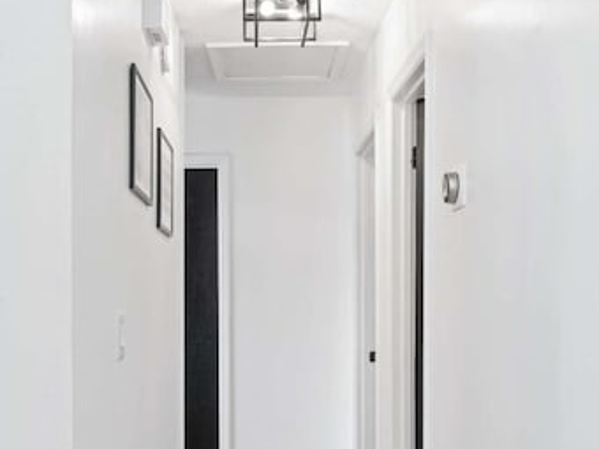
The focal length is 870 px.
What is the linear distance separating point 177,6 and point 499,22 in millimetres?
1864

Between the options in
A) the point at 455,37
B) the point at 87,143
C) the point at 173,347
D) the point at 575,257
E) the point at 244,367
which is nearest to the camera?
the point at 575,257

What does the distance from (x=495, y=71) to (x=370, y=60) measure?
2.28 m

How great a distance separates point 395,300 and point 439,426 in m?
1.09

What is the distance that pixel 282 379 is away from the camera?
519 centimetres

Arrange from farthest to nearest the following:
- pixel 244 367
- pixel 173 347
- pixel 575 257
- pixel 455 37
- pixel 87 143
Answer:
pixel 244 367, pixel 173 347, pixel 455 37, pixel 87 143, pixel 575 257

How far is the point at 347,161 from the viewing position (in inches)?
207

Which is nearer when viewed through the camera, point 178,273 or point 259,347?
point 178,273

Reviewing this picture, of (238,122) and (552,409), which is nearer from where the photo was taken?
(552,409)

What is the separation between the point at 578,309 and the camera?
59.1 inches

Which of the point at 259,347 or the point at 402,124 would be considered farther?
the point at 259,347

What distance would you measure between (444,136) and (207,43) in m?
1.81

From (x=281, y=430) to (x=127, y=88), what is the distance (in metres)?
3.19

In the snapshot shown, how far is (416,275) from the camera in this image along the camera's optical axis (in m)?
3.65

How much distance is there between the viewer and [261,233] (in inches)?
208

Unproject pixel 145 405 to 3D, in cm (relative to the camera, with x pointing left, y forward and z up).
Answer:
(49, 274, -58)

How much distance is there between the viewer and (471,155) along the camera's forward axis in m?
2.29

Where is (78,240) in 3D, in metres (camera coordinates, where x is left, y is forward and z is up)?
(0.45, 1.75, -0.03)

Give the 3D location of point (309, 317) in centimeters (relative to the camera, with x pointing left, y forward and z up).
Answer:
(-6, 523, -56)

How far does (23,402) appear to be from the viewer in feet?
5.39

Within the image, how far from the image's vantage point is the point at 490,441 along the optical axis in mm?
2042

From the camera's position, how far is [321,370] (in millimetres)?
5203

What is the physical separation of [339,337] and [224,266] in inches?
31.8
